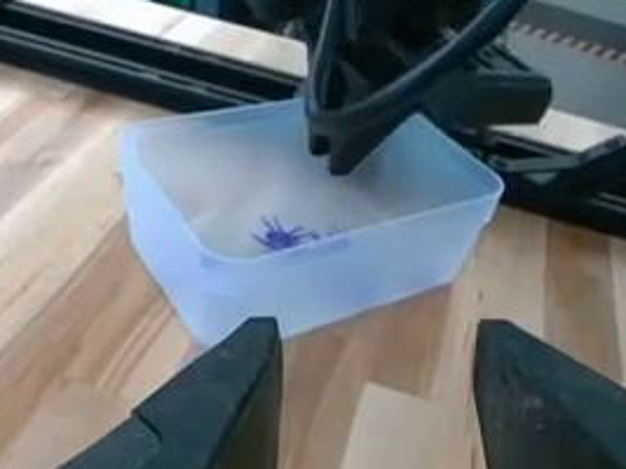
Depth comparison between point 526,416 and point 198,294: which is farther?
point 198,294
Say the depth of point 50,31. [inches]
around 24 inches
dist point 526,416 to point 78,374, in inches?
around 12 inches
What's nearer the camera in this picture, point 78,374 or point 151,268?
point 78,374
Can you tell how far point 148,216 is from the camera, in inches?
around 15 inches
